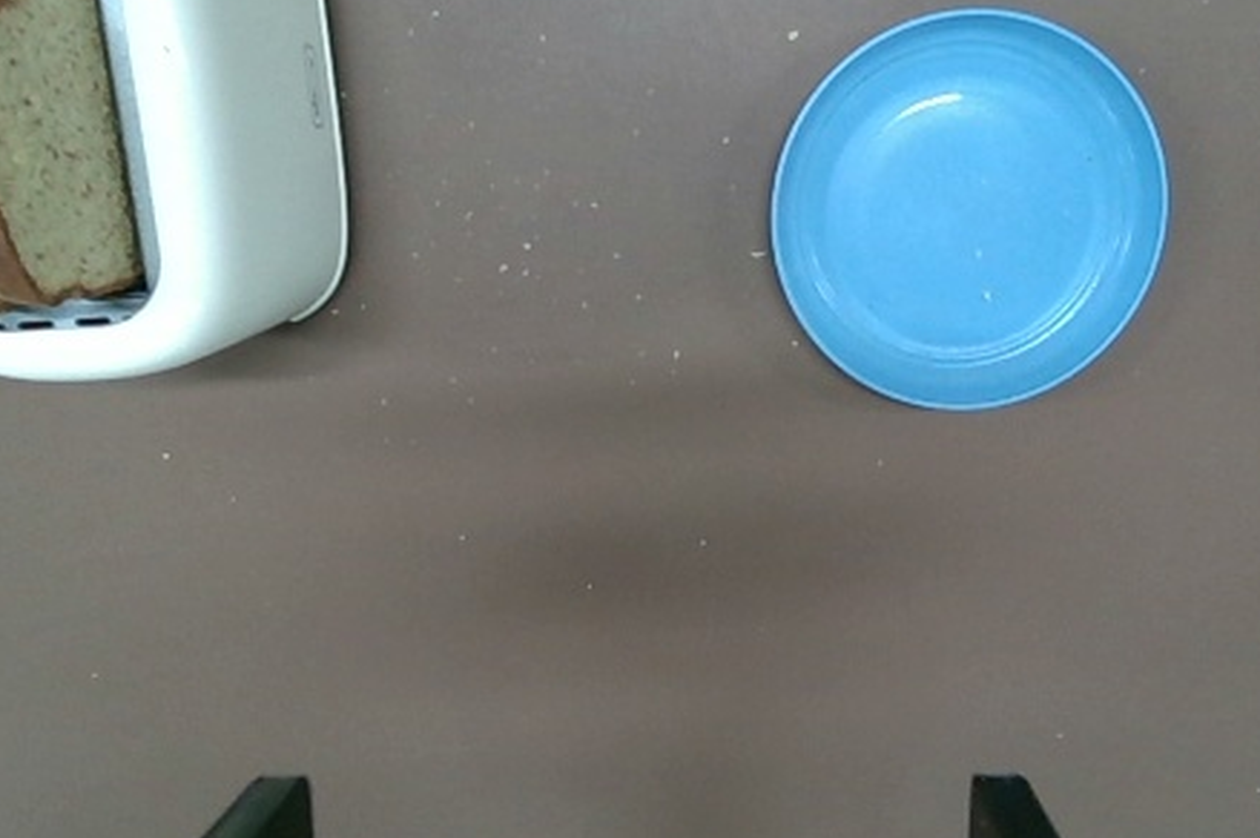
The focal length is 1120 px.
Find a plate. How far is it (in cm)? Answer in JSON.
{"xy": [971, 179], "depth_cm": 56.4}
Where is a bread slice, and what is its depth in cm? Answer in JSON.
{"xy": [12, 81], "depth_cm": 35.3}
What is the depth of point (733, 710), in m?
0.641
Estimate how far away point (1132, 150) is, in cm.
55.4
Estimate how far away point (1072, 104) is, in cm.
55.2
